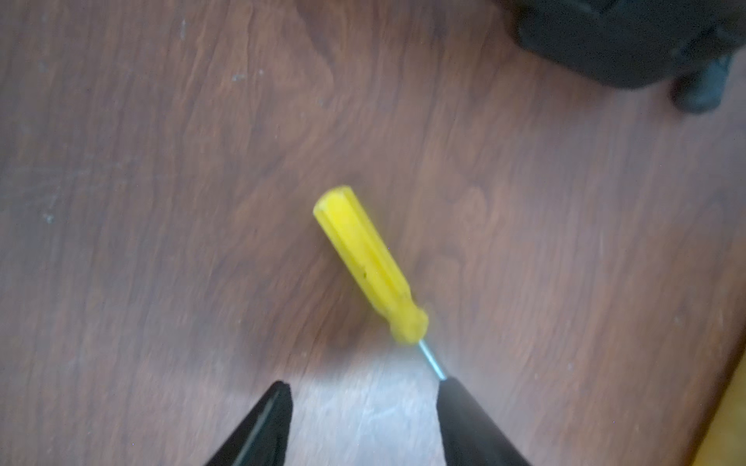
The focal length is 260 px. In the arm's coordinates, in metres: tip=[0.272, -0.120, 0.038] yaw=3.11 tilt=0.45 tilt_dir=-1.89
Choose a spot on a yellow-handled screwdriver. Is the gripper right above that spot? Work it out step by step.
Yellow-handled screwdriver: at (370, 263)
Where the gripper would land: (359, 350)
Offset right in the image ≈ 0.003 m
Offset up in the image ≈ 0.041 m
Image right, in the arm's axes = (cos(yaw), sin(yaw)) = (cos(3.11), sin(3.11)) = (-1.000, 0.032)
Image up, in the arm's axes = (-sin(yaw), cos(yaw)) = (-0.032, -1.000)
Move = offset right × image right + offset up × image up = 0.003 × (-1.000, 0.032) + 0.041 × (-0.032, -1.000) = (-0.004, -0.041) m
Target = tip + move = (0.272, -0.120) + (-0.004, -0.041) = (0.268, -0.161) m
Length of the move = √((-0.004)² + (-0.041)²) = 0.041 m
Lined up (within 0.02 m)? 0.041 ≥ 0.02, so no
